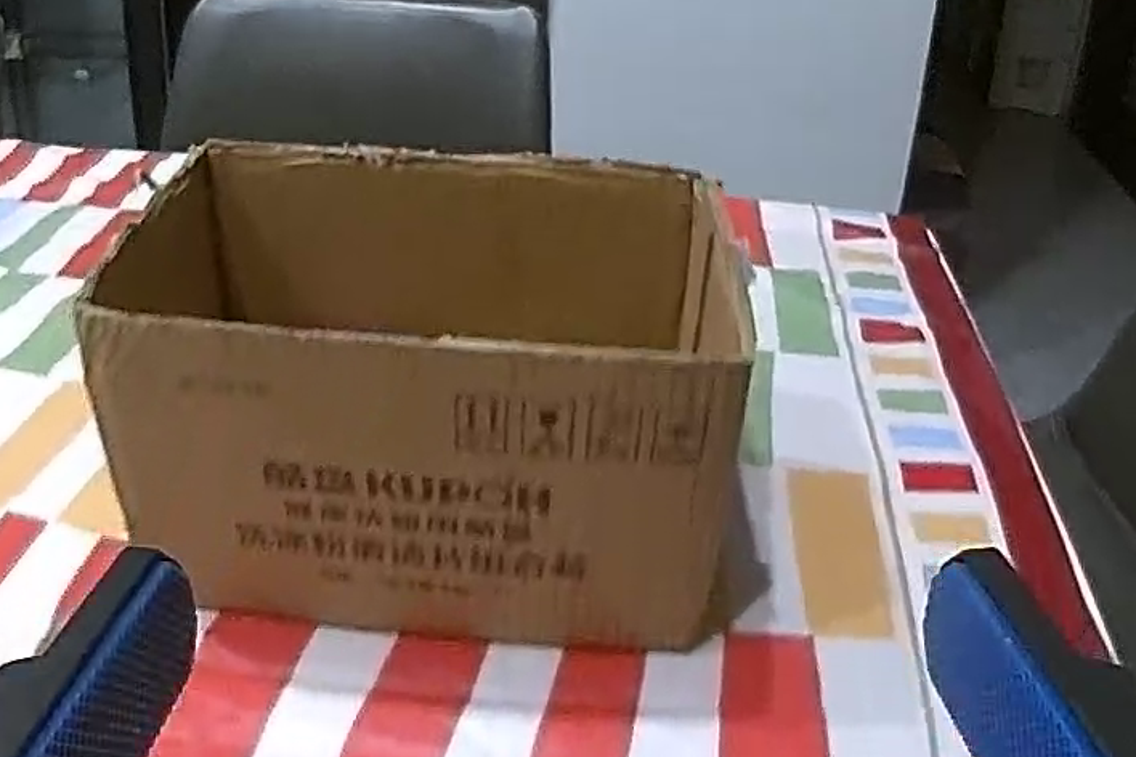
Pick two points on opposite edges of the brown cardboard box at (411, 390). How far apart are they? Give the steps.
Actual size: about 20.3 cm
Edge pixels: (393, 628), (429, 154)
Apparent size = sqrt((429 - 393)^2 + (628 - 154)^2) = 475 px
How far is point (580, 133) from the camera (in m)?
1.582
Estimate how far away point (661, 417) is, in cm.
31.3
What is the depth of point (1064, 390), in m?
1.840
